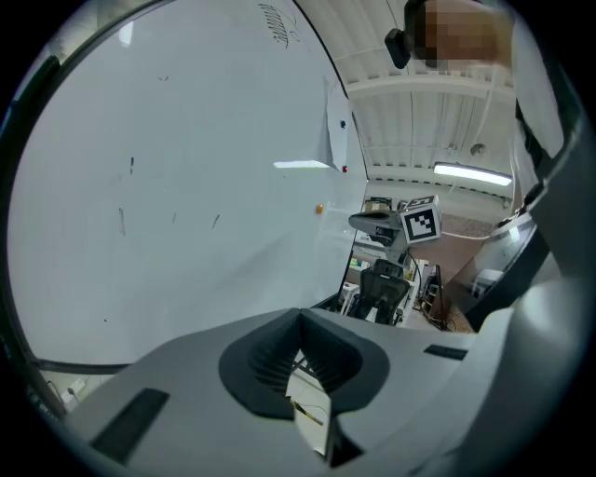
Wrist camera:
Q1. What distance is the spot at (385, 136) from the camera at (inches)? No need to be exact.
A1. 63 inches

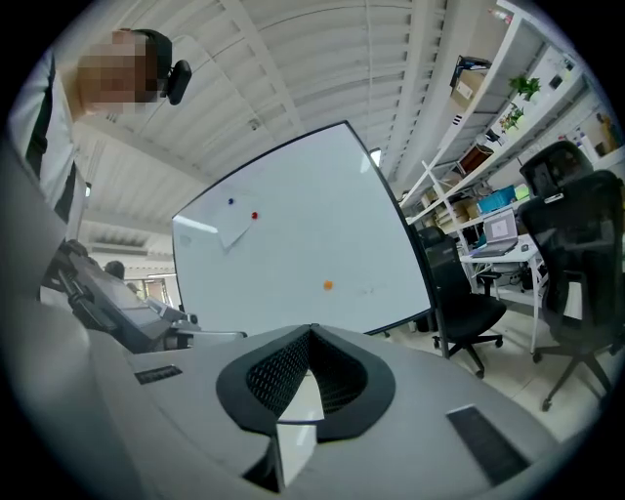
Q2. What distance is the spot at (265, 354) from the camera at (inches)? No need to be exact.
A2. 3 inches

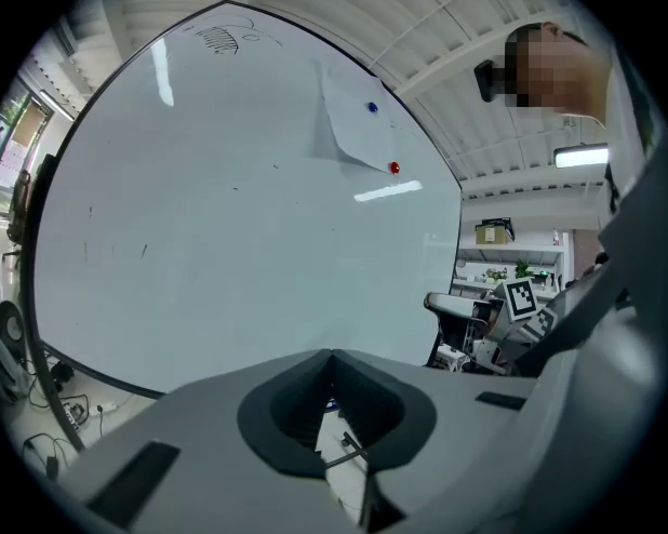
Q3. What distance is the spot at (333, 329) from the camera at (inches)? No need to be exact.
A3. 13 inches

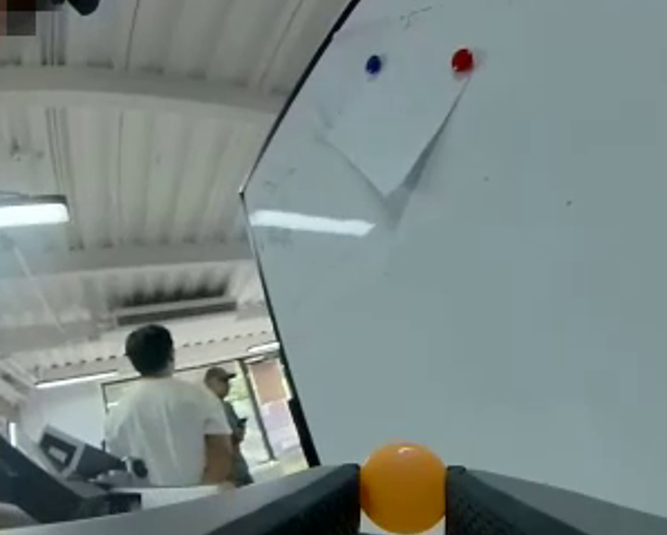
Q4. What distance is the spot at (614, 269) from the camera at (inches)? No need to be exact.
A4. 9 inches

